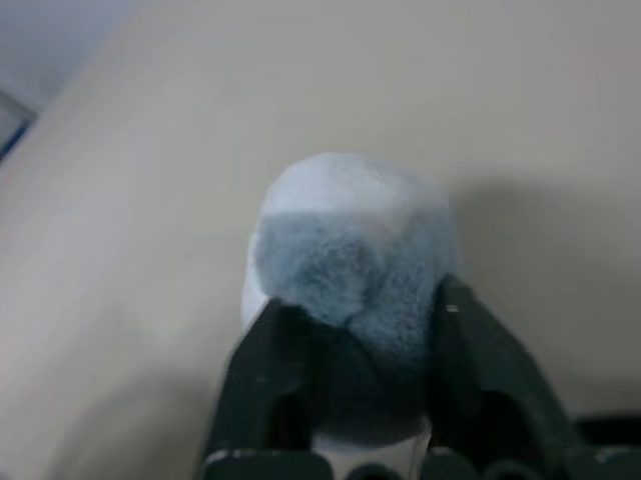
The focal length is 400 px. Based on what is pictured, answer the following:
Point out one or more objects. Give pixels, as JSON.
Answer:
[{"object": "benchtop", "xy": [521, 90]}]

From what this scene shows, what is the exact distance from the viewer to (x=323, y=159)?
0.09m

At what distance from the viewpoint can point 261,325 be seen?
0.07m

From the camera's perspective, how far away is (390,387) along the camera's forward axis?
0.08 metres

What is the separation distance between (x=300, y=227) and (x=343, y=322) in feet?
0.07

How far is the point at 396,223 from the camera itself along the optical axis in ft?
0.25

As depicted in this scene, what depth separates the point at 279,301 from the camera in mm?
75

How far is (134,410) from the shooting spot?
218 mm

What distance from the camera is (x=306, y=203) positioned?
7.9 cm

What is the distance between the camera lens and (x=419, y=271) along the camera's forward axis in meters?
0.07

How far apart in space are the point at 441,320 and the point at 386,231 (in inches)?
0.79

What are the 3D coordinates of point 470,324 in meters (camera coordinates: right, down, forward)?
(0.027, 0.015, 0.069)

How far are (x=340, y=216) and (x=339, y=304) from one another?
0.02 m

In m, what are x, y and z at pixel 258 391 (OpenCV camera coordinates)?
(-0.009, 0.024, 0.061)
